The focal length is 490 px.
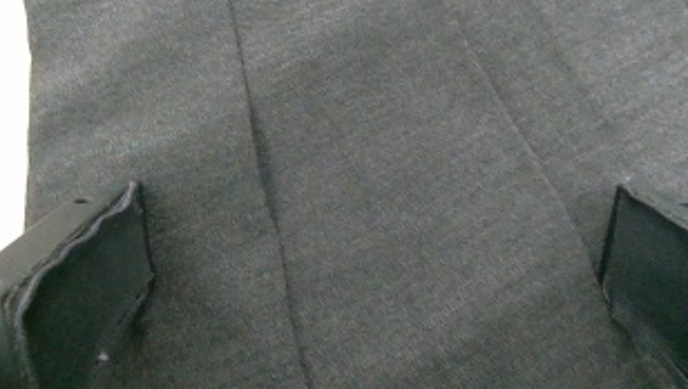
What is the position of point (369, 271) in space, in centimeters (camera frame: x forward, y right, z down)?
(9.9, 0.5, 1.5)

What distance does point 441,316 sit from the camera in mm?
96

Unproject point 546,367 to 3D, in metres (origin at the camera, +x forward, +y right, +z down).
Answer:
(0.094, 0.038, 0.033)

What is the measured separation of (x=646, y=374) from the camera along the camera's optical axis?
0.095 meters

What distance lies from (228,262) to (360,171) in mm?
34

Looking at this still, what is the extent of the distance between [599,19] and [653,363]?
84mm

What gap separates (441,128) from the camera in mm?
111

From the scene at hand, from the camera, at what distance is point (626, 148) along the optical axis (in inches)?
4.33

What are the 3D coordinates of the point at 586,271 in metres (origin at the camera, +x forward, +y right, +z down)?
(0.099, 0.049, 0.015)

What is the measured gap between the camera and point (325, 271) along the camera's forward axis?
3.87 inches

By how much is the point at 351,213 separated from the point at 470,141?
3.2 cm

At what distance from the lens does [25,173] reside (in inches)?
4.00

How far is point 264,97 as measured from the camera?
0.110 meters

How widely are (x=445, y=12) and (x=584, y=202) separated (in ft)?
0.192

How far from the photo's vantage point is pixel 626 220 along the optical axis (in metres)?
0.090

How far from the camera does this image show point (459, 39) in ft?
0.400

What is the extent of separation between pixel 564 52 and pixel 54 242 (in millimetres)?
118

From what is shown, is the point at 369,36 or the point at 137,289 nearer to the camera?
the point at 137,289
